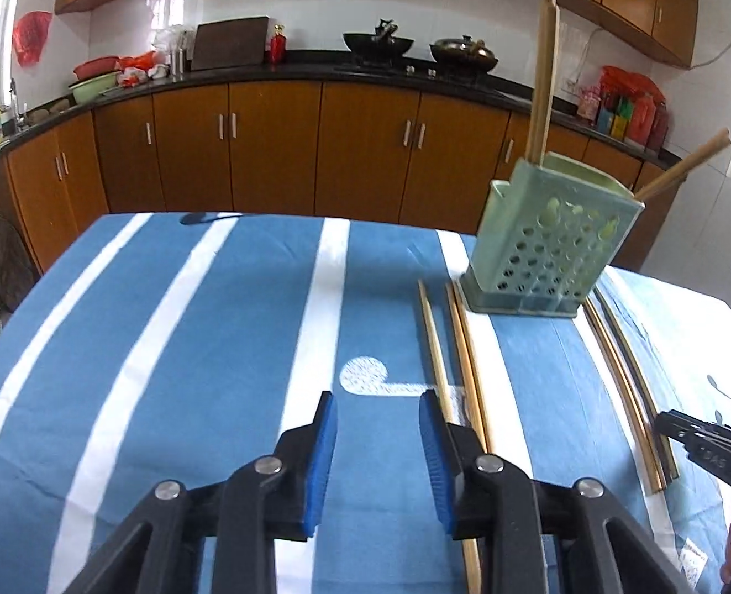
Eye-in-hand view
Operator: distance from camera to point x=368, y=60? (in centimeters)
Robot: 123.5 centimeters
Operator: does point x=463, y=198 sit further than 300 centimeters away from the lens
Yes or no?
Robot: no
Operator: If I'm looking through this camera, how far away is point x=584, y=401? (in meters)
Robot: 0.222 meters
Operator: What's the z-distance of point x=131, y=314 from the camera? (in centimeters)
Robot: 24.1 centimeters
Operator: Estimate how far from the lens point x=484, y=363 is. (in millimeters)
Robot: 246 millimeters
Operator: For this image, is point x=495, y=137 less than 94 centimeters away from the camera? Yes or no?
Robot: no
